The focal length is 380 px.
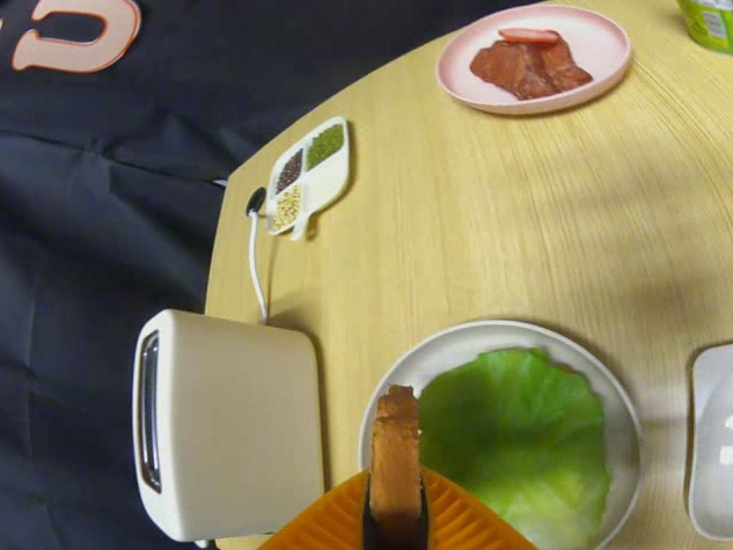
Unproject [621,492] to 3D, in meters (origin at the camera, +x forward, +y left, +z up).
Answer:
(0.145, -0.145, -0.138)

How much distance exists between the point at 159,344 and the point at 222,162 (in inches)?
32.79

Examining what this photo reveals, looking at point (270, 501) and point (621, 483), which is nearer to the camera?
point (621, 483)

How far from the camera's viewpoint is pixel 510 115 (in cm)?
30.0

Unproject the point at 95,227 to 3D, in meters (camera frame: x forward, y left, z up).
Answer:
(0.781, 0.688, 0.164)

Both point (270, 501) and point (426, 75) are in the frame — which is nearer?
point (270, 501)

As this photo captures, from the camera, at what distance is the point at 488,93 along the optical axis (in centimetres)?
31.8

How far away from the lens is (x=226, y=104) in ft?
2.460

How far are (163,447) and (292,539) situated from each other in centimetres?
19.3

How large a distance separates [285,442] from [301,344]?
10.6cm

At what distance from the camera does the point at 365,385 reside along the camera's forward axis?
0.324 metres

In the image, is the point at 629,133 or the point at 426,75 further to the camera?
the point at 426,75

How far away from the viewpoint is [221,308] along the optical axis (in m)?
0.572

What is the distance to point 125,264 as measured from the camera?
0.846 metres

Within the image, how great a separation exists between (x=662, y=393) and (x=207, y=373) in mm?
314

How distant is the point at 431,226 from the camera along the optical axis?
33.0 centimetres

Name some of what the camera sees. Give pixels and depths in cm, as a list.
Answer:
- bread slice (396, 455): 11.1 cm
- leafy greens (519, 439): 19.5 cm
- toaster (232, 426): 25.7 cm
- white plate (457, 343): 25.3 cm
- worktop (573, 213): 23.9 cm

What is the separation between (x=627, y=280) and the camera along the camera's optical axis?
0.662 feet
